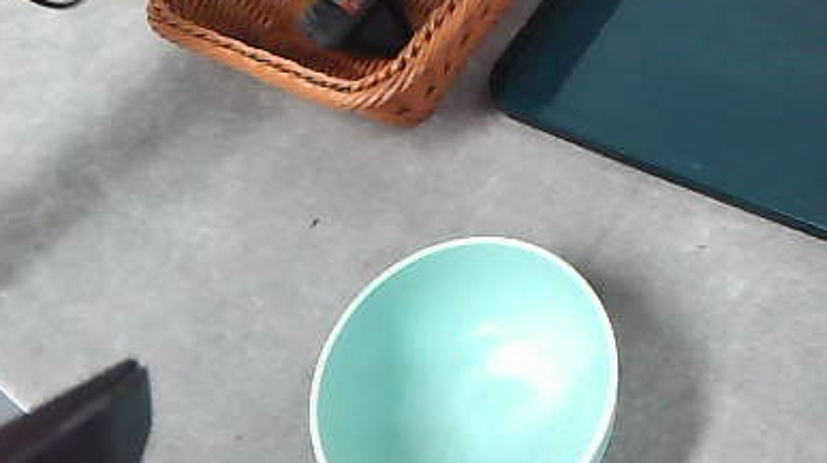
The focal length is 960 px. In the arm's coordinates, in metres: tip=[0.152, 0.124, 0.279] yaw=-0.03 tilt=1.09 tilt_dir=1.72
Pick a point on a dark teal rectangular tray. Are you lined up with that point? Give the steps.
Dark teal rectangular tray: pixel (810, 84)
Where the gripper would land, going straight down: below the picture
Offset right in the picture ~ 0.067 m
Offset up in the picture ~ 0.259 m
Picture right, in the arm's axes = (cos(yaw), sin(yaw)) = (cos(-0.03), sin(-0.03)) = (1.000, -0.030)
Picture up, in the arm's axes = (-sin(yaw), cos(yaw)) = (0.030, 1.000)
Move = offset right * picture right + offset up * picture up = 0.067 * (1.000, -0.030) + 0.259 * (0.030, 1.000) = (0.075, 0.257) m
Target = tip + move = (0.152, 0.124) + (0.075, 0.257) = (0.227, 0.381) m
Length of the move = sqrt(0.075**2 + 0.257**2) = 0.268 m
Lined up (within 0.02 m)? 0.268 >= 0.02, so no
